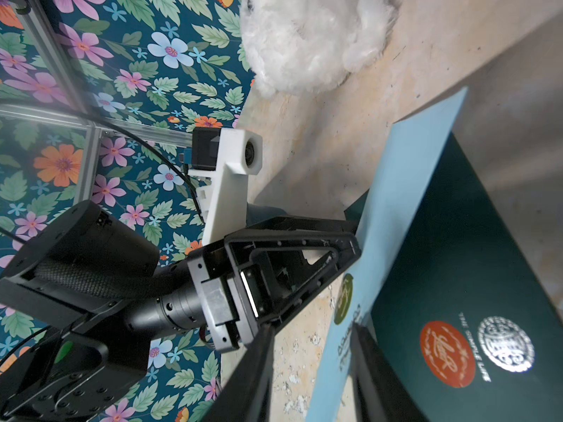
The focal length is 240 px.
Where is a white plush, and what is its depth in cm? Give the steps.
Position in the image: (309, 41)
Endpoints: (244, 48), (383, 48)
Span in the image = 383 − 244 = 139 px
Physical span ≈ 11.5 cm
Distance = focal length × physical span ÷ span in the image = 240 × 11.5 ÷ 139 = 19.9 cm
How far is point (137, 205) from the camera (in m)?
0.745
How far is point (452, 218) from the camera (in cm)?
13.5
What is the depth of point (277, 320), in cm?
13.5
